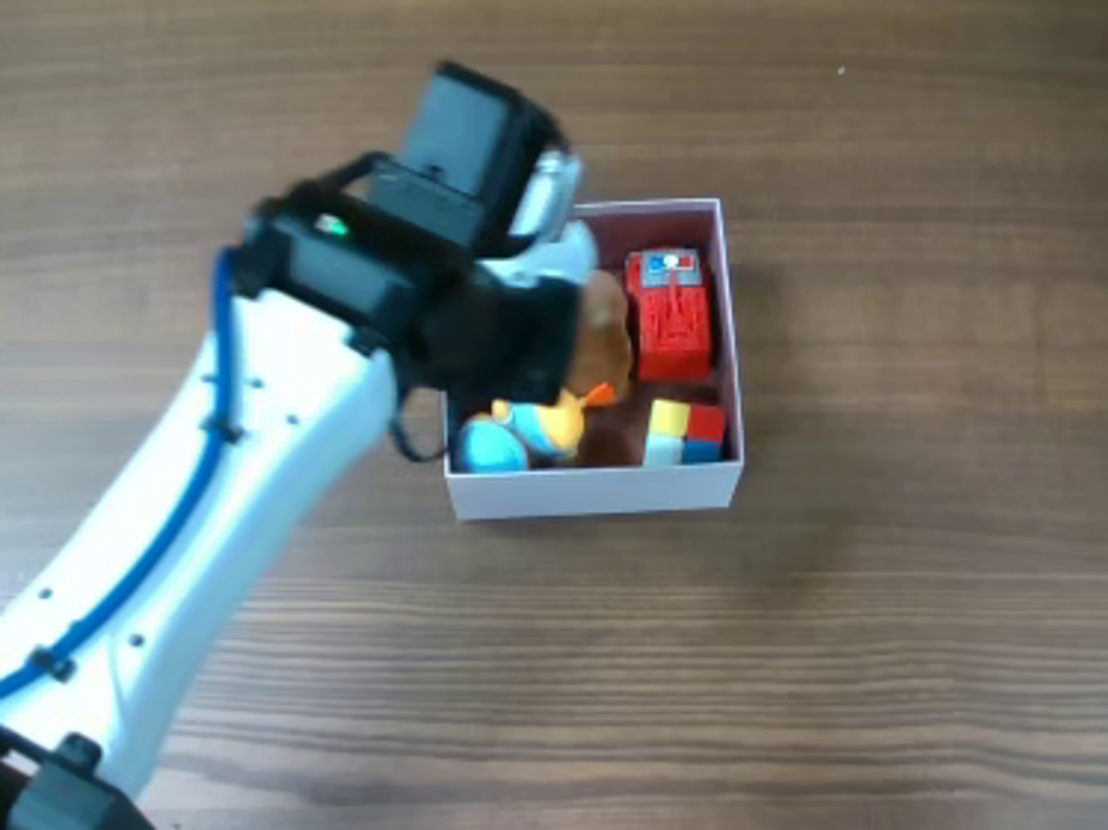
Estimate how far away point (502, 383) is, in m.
0.677
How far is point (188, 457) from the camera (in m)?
0.459
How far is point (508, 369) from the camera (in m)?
0.676
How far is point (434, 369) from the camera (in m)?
0.615
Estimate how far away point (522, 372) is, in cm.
67.4
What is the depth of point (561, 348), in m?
0.670
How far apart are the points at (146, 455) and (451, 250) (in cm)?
13.8
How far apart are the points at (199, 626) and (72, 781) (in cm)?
7.2
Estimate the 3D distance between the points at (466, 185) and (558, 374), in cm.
13.9
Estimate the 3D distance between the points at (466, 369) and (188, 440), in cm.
19.6
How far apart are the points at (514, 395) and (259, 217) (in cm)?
18.8
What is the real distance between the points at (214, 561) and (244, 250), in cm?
12.2
